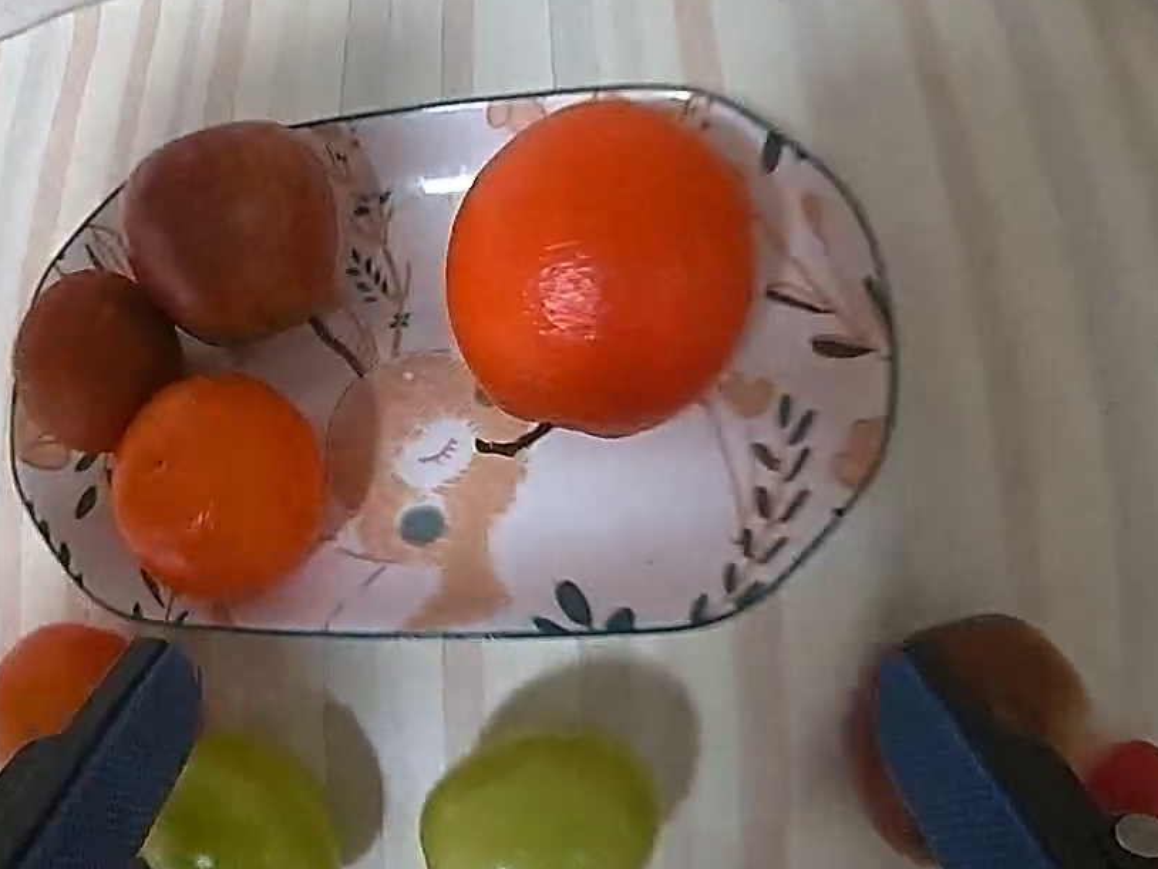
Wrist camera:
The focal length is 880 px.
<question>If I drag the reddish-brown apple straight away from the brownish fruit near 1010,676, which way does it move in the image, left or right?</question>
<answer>left</answer>
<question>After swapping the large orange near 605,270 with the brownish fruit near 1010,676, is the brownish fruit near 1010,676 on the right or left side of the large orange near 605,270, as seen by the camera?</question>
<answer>left</answer>
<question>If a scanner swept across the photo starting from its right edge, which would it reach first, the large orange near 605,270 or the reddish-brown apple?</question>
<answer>the large orange</answer>
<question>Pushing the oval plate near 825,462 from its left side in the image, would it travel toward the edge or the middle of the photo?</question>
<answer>the edge</answer>
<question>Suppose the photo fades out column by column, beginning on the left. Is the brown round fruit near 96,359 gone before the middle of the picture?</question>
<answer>yes</answer>
